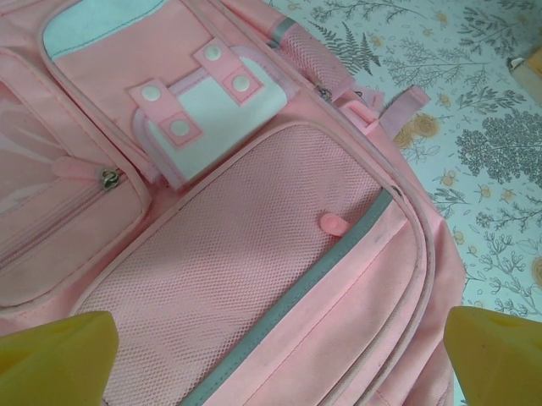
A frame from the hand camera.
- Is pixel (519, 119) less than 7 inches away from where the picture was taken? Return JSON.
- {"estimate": false}
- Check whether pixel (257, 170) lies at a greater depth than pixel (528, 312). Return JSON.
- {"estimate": false}
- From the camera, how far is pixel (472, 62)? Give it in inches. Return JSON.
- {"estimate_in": 16.5}
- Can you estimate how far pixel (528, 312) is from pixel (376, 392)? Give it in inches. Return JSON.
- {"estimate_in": 8.5}
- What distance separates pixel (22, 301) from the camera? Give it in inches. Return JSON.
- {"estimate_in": 7.4}
